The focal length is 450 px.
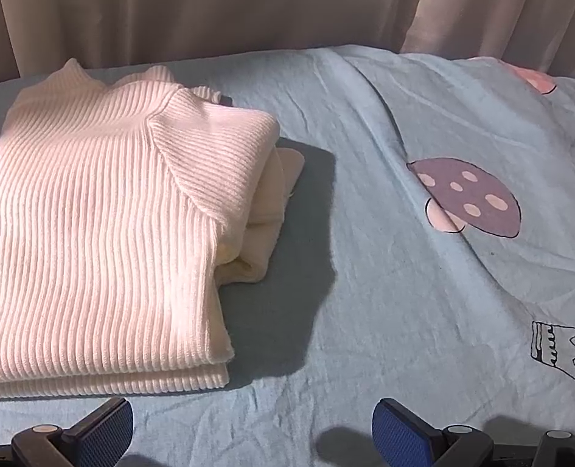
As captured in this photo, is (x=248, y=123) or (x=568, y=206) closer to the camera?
(x=248, y=123)

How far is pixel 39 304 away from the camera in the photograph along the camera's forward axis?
0.678 feet

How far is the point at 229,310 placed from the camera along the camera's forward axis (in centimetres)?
25.2

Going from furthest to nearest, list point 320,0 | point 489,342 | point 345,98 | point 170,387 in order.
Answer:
1. point 320,0
2. point 345,98
3. point 489,342
4. point 170,387

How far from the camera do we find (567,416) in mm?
223

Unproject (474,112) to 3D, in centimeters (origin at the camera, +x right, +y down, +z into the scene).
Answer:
(18.5, -12.4, 41.0)

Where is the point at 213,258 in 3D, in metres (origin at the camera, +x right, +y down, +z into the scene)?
(-0.035, 0.012, 0.212)

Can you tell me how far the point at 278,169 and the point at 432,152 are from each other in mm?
151

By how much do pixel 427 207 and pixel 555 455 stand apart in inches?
10.07

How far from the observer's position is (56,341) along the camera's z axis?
19.6 centimetres

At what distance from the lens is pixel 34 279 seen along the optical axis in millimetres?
215

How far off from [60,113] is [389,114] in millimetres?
271

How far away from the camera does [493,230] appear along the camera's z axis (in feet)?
1.036

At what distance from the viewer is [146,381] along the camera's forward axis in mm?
208

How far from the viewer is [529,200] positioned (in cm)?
34.0

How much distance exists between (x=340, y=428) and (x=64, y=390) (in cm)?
14.5

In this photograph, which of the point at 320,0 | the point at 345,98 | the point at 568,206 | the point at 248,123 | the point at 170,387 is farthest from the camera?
the point at 320,0

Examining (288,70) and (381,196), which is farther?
(288,70)

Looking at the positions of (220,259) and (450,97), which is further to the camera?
(450,97)

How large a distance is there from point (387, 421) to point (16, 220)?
22.7cm

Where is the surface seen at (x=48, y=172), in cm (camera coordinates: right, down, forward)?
(-14.3, -4.1, 24.7)

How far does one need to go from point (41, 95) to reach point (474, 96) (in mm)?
403

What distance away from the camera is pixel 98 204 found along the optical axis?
0.768 feet
